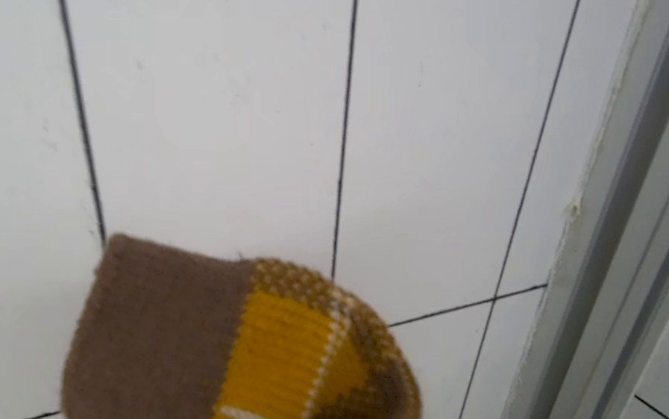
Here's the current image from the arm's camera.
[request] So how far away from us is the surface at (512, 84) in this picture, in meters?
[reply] 0.208
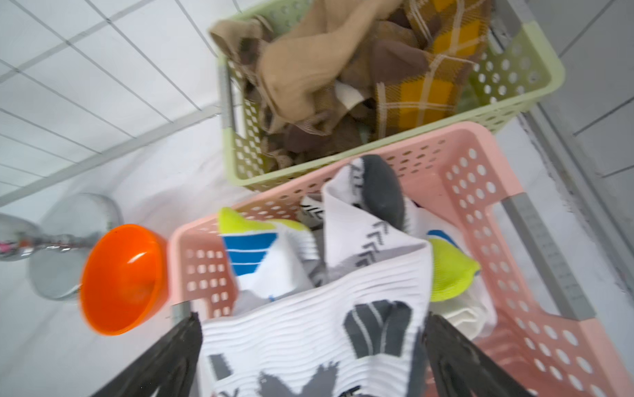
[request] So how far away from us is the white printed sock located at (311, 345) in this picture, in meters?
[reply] 0.176
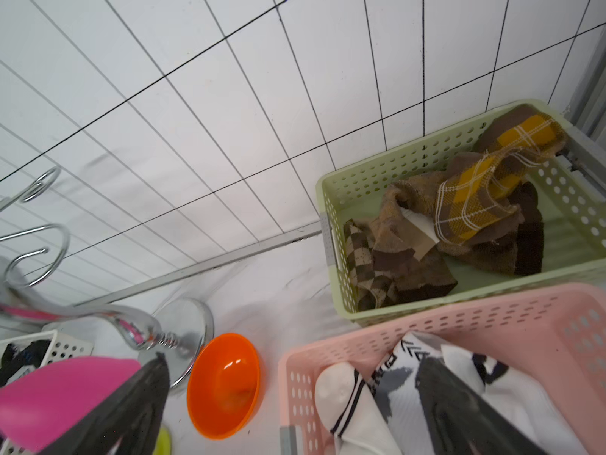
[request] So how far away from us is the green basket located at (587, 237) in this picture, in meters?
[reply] 0.301
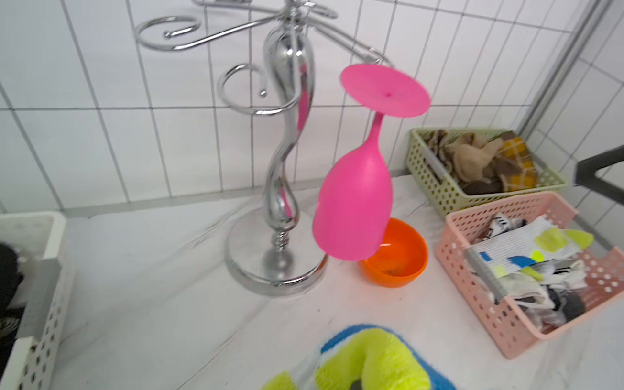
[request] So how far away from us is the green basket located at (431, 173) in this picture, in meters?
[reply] 0.602
